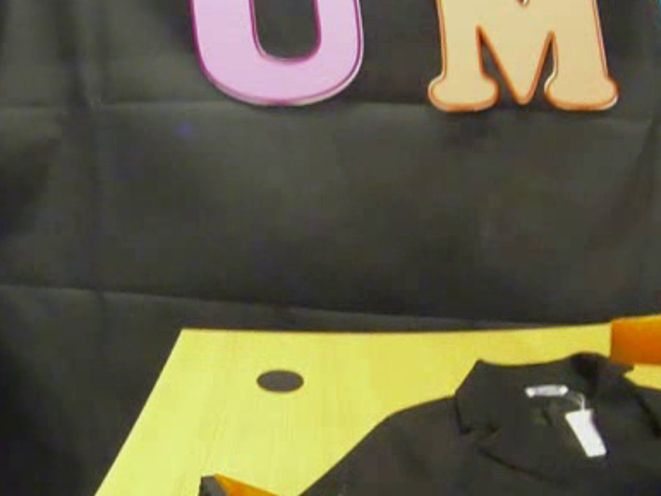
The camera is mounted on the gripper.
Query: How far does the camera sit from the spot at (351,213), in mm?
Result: 842
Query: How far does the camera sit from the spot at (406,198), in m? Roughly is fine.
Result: 0.83
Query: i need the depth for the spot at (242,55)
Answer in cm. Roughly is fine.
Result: 78
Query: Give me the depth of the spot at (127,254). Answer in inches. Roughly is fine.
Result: 34
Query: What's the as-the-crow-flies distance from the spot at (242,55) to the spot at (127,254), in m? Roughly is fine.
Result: 0.42
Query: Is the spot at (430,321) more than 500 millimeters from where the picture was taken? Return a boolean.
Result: true
